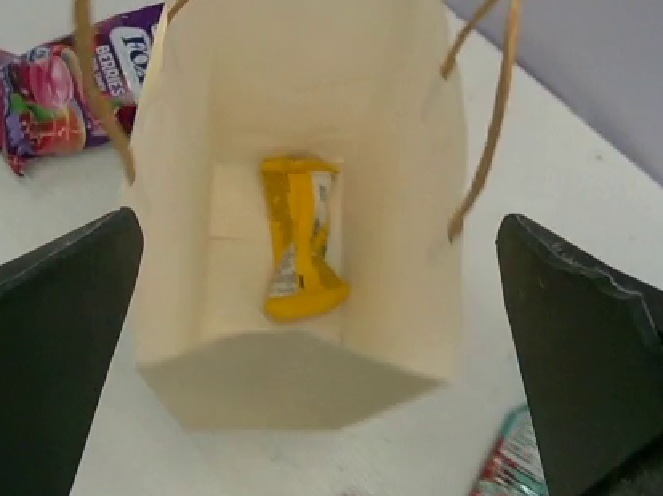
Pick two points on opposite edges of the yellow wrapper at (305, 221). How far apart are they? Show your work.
Real size: about 12.8 cm
Endpoints: (304, 156), (307, 316)
Apparent size = sqrt((307 - 304)^2 + (316 - 156)^2) = 160 px
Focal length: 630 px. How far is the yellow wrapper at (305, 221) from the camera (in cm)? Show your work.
Depth = focal length * real size / apparent size = 630 * 12.8 / 160 = 50.4 cm
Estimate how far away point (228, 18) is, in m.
0.348
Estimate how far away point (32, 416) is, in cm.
9.9
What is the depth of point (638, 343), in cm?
8.0
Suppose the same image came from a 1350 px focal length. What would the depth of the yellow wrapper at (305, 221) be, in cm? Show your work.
Depth = focal length * real size / apparent size = 1350 * 12.8 / 160 = 108.0 cm
